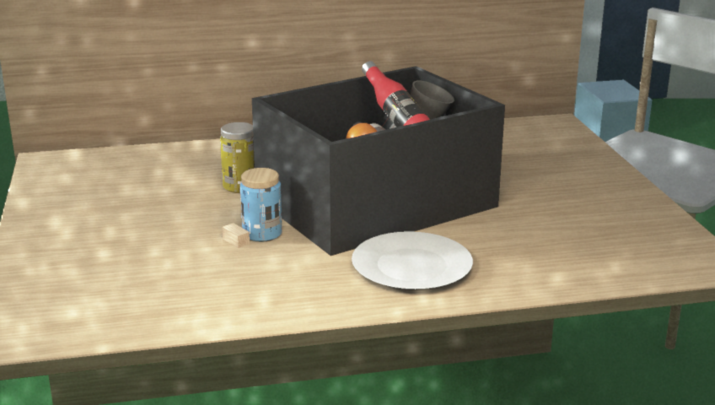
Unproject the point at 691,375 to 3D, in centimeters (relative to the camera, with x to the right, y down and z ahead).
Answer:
(92.1, 47.8, 278.7)

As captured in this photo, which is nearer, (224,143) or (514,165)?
(224,143)

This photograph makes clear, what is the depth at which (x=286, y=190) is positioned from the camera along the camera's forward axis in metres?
1.968

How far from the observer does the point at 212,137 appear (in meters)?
2.421

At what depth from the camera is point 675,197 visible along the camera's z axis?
9.040 feet

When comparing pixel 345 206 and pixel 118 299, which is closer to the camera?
pixel 118 299

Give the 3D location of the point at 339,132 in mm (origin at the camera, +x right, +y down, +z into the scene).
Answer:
(-38, -147, 2140)

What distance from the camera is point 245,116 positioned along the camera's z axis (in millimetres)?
2415

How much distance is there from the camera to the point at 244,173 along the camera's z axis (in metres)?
1.904

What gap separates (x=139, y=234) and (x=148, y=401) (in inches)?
34.44

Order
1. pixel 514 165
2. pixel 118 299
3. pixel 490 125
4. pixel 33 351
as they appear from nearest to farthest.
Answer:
1. pixel 33 351
2. pixel 118 299
3. pixel 490 125
4. pixel 514 165

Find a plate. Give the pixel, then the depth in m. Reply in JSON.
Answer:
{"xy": [411, 260], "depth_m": 1.848}

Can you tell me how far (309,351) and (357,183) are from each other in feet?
3.266

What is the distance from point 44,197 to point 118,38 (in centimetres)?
41.2

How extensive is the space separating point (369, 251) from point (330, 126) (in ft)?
1.210

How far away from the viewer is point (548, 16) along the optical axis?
2.466 metres

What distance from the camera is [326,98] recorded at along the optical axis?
2.091 metres

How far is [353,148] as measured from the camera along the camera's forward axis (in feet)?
5.938
